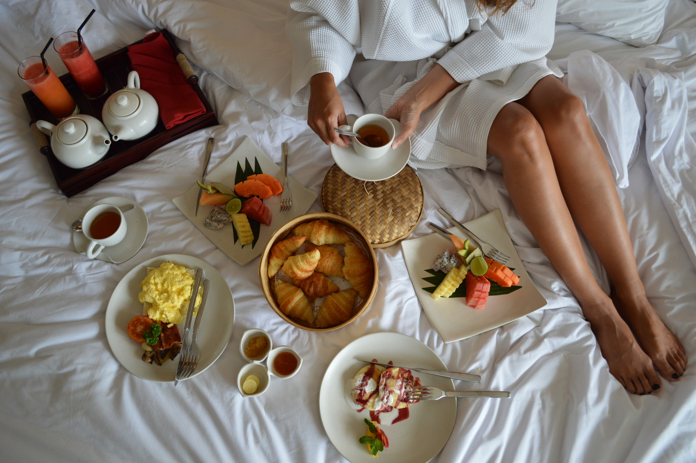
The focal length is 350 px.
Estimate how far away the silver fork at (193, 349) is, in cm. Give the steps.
Edge pixels: (207, 279), (184, 379)
Physical size ≈ 27.8 cm
Size in the image = √((207 - 184)² + (379 - 279)²) = 103 px
Depth = focal length · physical size / size in the image = 350 · 27.8 / 103 = 94.5 cm
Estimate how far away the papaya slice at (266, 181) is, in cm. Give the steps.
Edge pixels: (252, 174), (282, 192)
Physical size ≈ 11.7 cm
Size in the image = √((282 - 252)² + (192 - 174)²) = 35 px
Depth = focal length · physical size / size in the image = 350 · 11.7 / 35 = 117.0 cm
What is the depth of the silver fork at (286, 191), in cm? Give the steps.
Edge pixels: (286, 142), (286, 210)
Physical size ≈ 23.5 cm
Size in the image = 210 - 142 = 68 px
Depth = focal length · physical size / size in the image = 350 · 23.5 / 68 = 121.0 cm
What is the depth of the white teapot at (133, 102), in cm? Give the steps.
Edge pixels: (134, 70), (115, 141)
Physical size ≈ 24.1 cm
Size in the image = √((134 - 115)² + (141 - 70)²) = 73 px
Depth = focal length · physical size / size in the image = 350 · 24.1 / 73 = 115.5 cm
